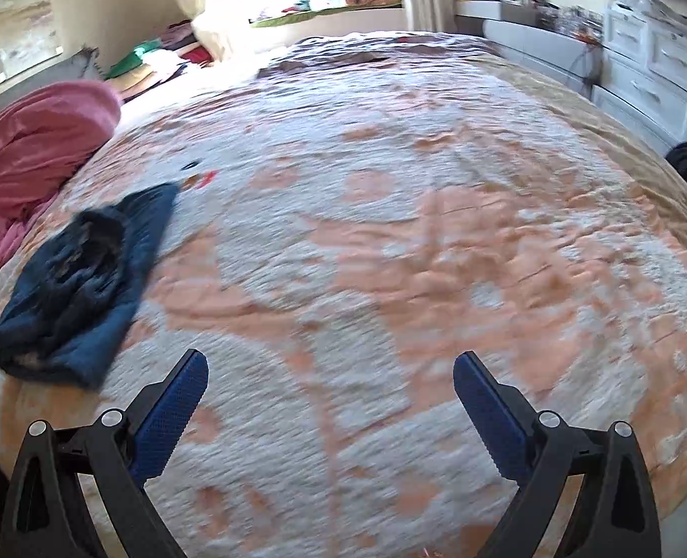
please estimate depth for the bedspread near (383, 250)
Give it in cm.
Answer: 20.5 centimeters
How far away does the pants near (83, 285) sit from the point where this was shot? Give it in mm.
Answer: 176 millimeters
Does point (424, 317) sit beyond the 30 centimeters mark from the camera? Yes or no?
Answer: no
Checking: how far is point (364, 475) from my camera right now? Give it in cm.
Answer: 11.2 centimeters
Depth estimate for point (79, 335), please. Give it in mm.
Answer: 165 millimeters
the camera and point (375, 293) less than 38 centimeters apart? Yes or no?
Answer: yes
